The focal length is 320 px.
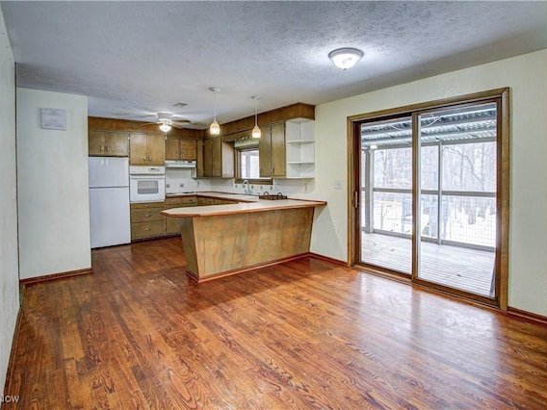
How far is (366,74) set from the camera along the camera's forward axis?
3485 millimetres

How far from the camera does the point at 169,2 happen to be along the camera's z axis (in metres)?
2.09

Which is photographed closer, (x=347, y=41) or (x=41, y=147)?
(x=347, y=41)

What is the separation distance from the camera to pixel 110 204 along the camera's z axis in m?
5.89

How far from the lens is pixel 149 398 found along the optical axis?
1.91 metres

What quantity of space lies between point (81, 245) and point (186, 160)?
3379mm

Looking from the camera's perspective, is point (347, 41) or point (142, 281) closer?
point (347, 41)

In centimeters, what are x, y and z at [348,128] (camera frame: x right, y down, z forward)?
(106, -108, 452)

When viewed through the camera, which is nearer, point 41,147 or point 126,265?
point 41,147

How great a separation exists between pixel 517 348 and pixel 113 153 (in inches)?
250

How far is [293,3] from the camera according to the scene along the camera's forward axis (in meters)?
2.10

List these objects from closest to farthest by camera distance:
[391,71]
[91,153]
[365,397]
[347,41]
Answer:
1. [365,397]
2. [347,41]
3. [391,71]
4. [91,153]

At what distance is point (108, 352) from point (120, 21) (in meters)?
2.45

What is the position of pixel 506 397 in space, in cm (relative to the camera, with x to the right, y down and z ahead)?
(139, 116, 191)

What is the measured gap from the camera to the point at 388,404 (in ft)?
6.10

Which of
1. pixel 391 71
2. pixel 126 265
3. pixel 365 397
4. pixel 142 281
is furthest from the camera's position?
pixel 126 265

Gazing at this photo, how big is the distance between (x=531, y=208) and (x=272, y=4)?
2.85 m

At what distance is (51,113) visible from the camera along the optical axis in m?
4.02

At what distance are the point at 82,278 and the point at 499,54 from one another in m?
5.27

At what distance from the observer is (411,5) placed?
6.93 ft

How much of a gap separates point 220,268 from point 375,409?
2.72 metres

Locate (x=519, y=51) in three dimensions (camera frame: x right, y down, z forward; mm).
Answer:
(2192, -1369, 2840)

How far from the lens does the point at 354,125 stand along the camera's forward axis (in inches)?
178
